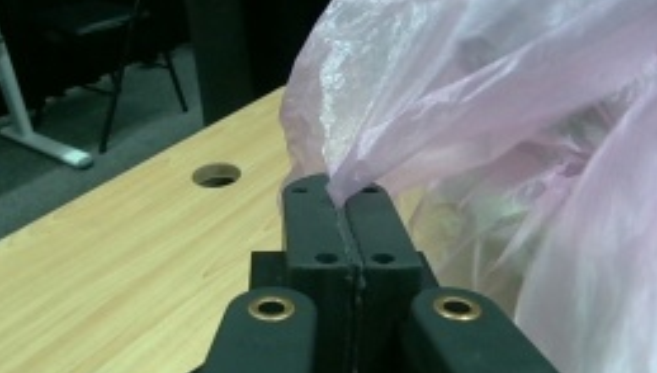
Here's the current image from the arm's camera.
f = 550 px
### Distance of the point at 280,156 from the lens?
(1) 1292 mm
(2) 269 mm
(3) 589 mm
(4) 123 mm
3

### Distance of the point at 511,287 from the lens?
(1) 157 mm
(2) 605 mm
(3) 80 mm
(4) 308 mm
1

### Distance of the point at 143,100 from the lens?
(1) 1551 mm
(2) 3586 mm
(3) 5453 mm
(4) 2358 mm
4

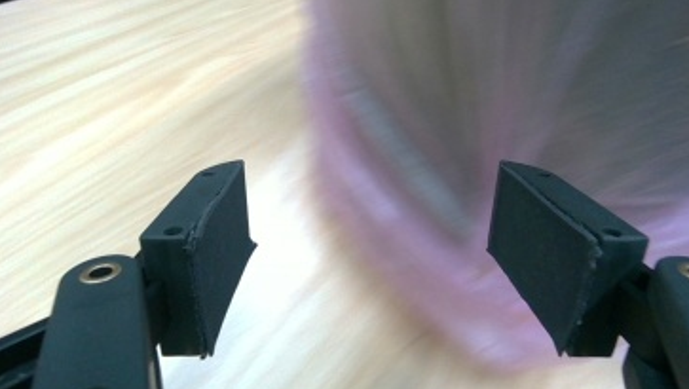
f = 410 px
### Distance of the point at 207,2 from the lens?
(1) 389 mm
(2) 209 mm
1

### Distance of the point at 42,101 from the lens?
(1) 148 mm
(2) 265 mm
2

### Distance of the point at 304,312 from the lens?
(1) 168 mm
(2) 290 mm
1

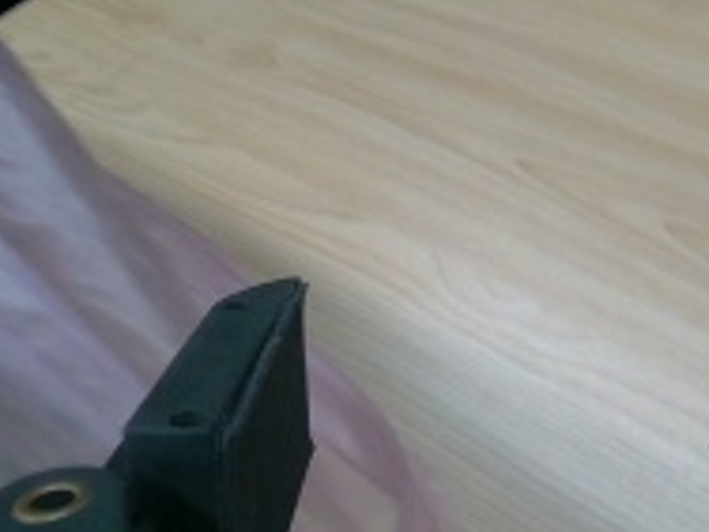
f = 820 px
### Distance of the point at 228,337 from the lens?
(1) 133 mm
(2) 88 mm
2

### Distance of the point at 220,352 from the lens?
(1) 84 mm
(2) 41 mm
1

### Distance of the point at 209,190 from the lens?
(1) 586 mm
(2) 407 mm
2

